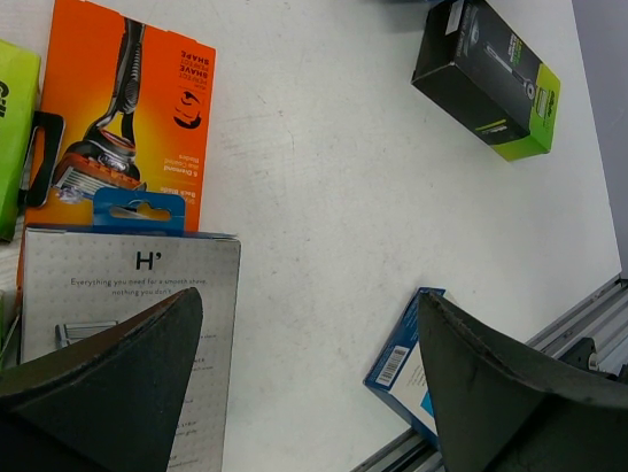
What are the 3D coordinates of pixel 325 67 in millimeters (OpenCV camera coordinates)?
(10, -151, 406)

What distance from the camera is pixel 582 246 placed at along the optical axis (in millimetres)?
646

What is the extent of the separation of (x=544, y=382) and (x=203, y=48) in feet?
1.017

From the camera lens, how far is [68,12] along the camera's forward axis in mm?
272

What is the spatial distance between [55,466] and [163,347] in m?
0.045

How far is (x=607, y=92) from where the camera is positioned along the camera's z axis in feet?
2.394

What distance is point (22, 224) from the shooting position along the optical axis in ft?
0.884

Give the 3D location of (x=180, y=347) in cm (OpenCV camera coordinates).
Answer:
(-3.8, 3.2, 12.9)

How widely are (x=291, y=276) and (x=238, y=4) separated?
221 millimetres

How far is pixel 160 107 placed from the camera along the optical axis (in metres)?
0.298

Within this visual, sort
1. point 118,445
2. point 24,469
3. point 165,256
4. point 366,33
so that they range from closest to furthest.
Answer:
1. point 24,469
2. point 118,445
3. point 165,256
4. point 366,33

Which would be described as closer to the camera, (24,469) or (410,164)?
(24,469)

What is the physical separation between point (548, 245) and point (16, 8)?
605 millimetres

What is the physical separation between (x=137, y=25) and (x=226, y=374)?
0.753 ft

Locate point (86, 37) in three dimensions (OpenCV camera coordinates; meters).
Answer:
(-0.137, -0.120, 0.276)

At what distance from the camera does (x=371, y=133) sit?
43.2 centimetres

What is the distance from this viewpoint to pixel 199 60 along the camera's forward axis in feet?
1.033

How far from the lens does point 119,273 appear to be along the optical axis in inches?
9.52

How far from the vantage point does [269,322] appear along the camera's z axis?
1.176 ft

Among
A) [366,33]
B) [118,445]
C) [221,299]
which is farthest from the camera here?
[366,33]

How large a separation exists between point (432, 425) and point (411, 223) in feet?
0.630

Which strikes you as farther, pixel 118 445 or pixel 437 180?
pixel 437 180

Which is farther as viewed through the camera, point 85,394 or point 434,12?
point 434,12
